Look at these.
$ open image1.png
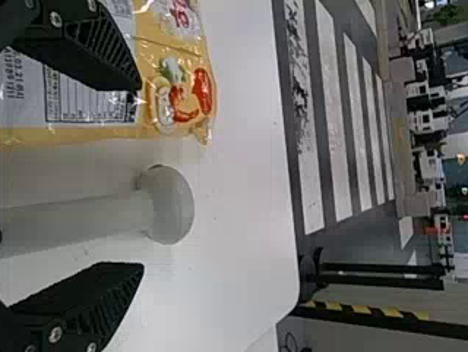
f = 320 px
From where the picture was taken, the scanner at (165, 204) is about 0.9 feet away.
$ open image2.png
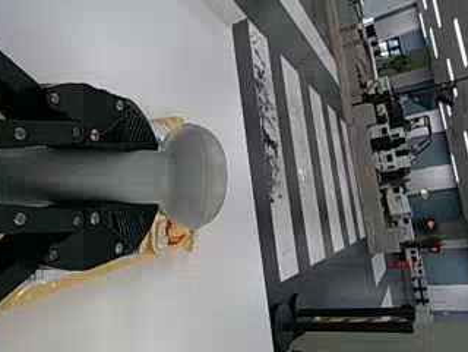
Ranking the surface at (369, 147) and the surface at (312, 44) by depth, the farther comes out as the surface at (369, 147).
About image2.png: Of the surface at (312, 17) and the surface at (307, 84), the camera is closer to the surface at (307, 84).
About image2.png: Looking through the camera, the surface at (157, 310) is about 1.3 feet away.
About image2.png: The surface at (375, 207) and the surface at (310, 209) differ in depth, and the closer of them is the surface at (310, 209).
